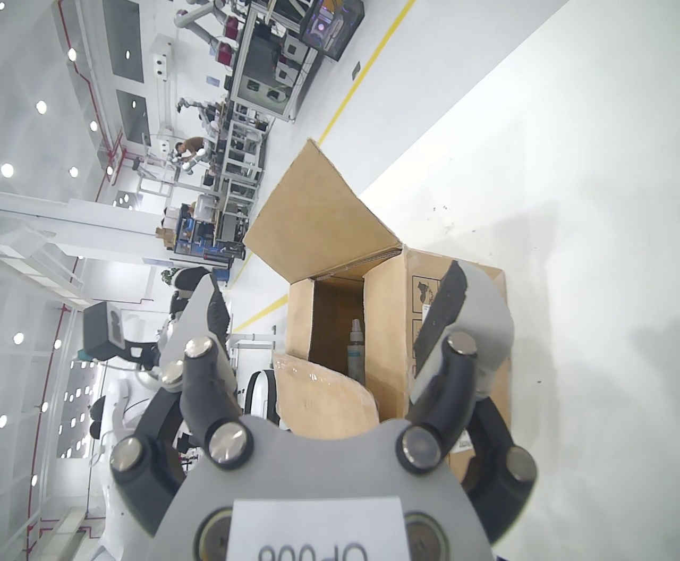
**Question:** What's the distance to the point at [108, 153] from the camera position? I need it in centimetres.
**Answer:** 587.2 cm.

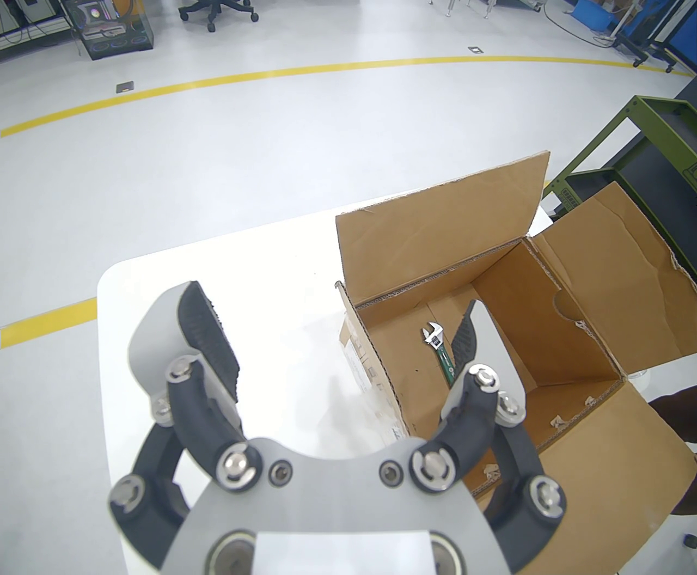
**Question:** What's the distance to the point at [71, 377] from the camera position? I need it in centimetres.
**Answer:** 91.6 cm.

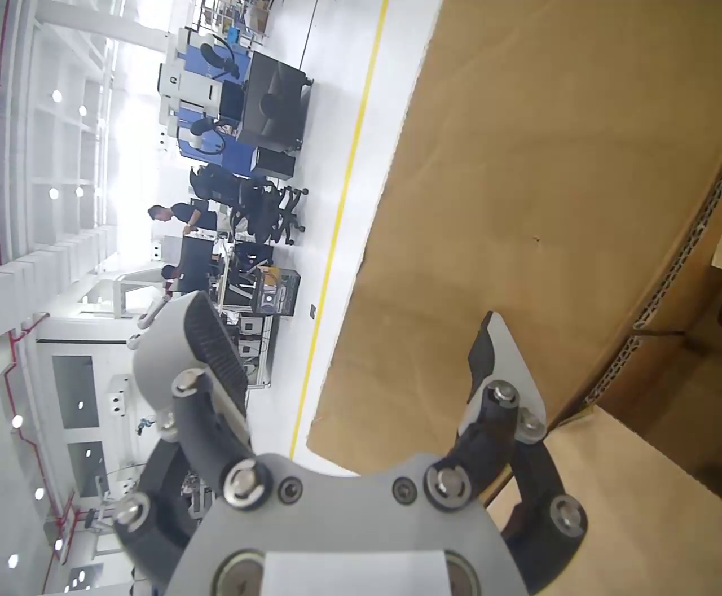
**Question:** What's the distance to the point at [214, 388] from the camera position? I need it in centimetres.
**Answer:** 8.1 cm.

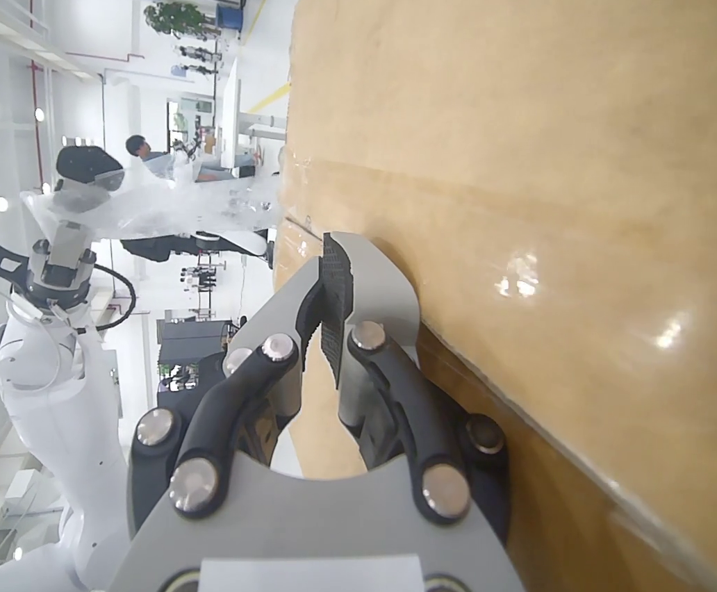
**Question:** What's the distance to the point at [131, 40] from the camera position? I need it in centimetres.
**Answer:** 486.0 cm.

